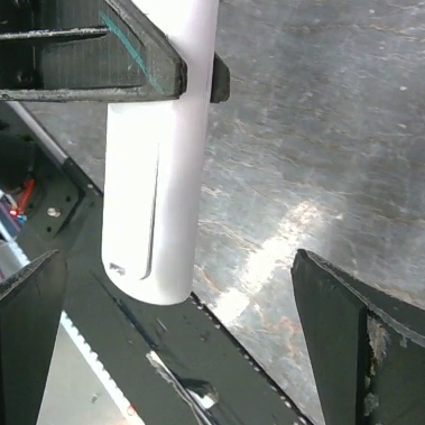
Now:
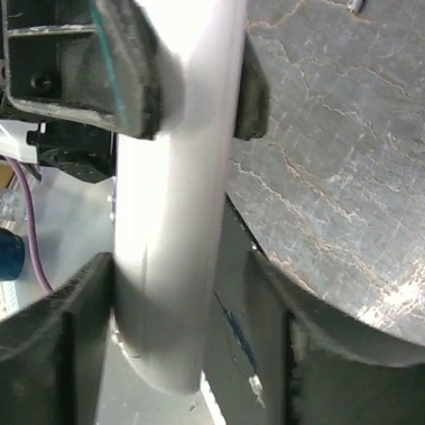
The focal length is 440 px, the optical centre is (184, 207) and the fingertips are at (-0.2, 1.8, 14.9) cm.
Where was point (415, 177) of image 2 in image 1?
[262, 153]
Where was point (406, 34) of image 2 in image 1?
[240, 37]
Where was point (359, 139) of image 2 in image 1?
[214, 127]
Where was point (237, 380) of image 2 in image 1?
[135, 360]
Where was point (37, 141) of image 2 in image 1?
out of view
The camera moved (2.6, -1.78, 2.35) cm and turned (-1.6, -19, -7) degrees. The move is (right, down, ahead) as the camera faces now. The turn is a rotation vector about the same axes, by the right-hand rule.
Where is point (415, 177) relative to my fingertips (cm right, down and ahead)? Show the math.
Match in image 1: (262, 153)
Lens distortion: small
With the camera's turn undone = (262, 153) rotated by (1.6, 19, 7) degrees = (437, 154)
Disparity in y = 154 − 177 = -23 px
Pixels from centre = 154 − 207 = -53 px
Depth = (focal length × move down − pixels from centre × move ahead) ÷ disparity = (440 × (-1.78) − (-53) × 2.35) ÷ (-23) = (-783.2 − (-124.55)) ÷ (-23) = -658.65 ÷ (-23) = 28.6 cm
Right of the camera ≈ 15.2 cm
Down from the camera ≈ -1.9 cm
From the fingertips = (right, down, depth) − fingertips = (15.2, -1.9, 28.6) − (-0.2, 1.8, 14.9) = (15.4, -3.7, 13.7) cm
Would the fingertips close on that exact spot? no
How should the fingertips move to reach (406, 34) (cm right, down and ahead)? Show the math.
Match in image 1: (240, 37)
Lens distortion: small, but the shift is too small to rely on once the turn is undone
Depth by eye ≈ 30.1 cm
Right of the camera ≈ 15.4 cm
Down from the camera ≈ -12.0 cm
From the fingertips = (right, down, depth) − fingertips = (15.4, -12.0, 30.1) − (-0.2, 1.8, 14.9) = (15.6, -13.8, 15.2) cm
Would the fingertips close on that exact spot? no
